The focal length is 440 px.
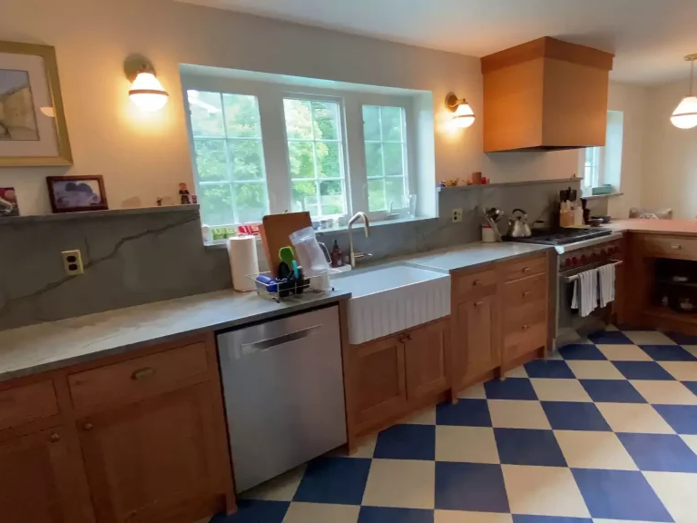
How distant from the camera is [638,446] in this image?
201 centimetres

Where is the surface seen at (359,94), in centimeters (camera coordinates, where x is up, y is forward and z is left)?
(107, 283, -8)

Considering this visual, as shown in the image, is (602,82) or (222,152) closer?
(222,152)

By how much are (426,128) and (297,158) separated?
0.96m

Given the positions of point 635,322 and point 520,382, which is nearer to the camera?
point 520,382

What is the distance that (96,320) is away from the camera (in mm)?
1904

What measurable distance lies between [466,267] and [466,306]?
0.24 meters

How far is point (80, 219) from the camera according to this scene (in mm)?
1933

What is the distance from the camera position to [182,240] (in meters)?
2.15

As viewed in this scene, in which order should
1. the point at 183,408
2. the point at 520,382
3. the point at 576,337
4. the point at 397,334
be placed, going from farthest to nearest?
the point at 576,337
the point at 520,382
the point at 397,334
the point at 183,408

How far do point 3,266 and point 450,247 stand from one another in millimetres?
2452

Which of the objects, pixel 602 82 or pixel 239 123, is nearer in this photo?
pixel 239 123

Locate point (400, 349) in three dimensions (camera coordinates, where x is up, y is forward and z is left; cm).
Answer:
(-45, 226, -27)

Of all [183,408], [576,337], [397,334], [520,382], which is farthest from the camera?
[576,337]

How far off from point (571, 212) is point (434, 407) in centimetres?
221

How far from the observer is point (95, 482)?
1.60 meters

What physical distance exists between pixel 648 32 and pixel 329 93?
2.06m

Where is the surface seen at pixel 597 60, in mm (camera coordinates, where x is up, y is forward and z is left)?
(1455, 3049, -1805)

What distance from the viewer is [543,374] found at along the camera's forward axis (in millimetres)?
2817

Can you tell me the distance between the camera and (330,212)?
2832 mm

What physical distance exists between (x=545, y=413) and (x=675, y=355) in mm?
1360

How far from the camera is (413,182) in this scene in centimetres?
315

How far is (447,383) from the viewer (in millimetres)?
2505
